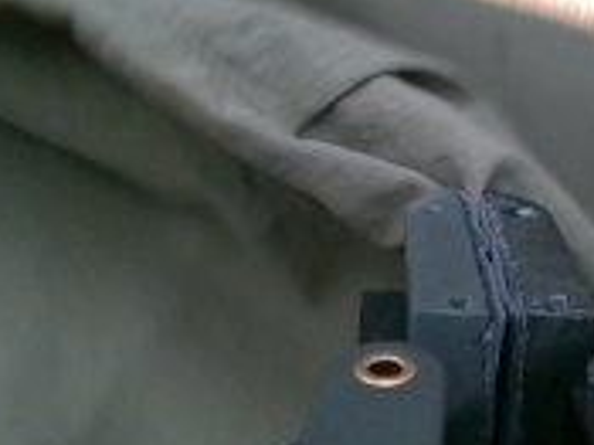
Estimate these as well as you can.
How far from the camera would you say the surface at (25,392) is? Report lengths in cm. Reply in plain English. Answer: The range from the camera to the surface at (25,392) is 19.9 cm.
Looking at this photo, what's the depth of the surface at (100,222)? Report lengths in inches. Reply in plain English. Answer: The camera sees the surface at (100,222) at a depth of 8.9 in.
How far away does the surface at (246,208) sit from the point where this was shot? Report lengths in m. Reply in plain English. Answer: The surface at (246,208) lies at roughly 0.214 m from the camera.
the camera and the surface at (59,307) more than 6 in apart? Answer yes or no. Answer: yes
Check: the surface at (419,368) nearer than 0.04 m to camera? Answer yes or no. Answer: no
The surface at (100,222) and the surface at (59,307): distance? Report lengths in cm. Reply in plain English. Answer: Measured point to point, the surface at (100,222) and the surface at (59,307) are 2.8 cm apart.
